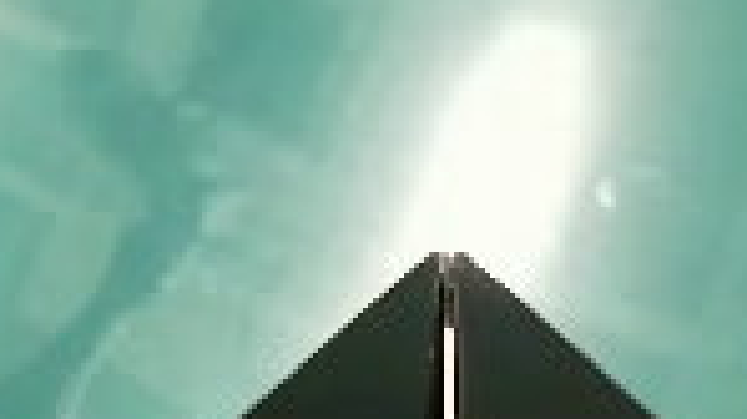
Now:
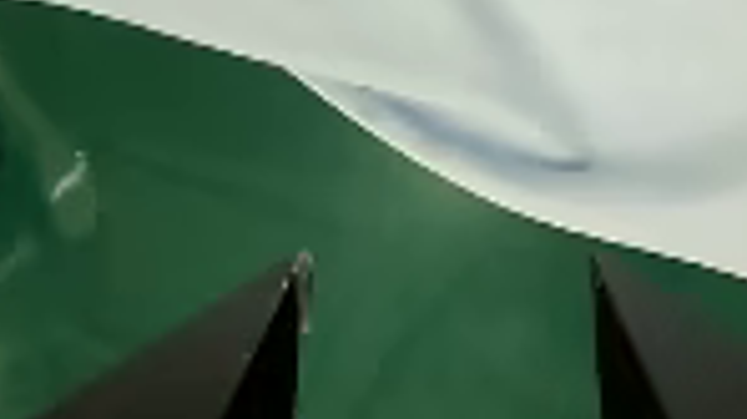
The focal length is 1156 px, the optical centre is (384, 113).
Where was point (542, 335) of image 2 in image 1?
out of view
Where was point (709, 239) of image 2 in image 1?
out of view
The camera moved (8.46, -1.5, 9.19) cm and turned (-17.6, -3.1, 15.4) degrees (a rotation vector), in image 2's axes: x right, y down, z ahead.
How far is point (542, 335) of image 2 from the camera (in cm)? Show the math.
Same point in image 1: out of view, so can't triangulate
Depth ≈ 35.2 cm
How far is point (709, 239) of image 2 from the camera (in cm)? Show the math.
Same point in image 1: out of view, so can't triangulate
Depth ≈ 31.9 cm
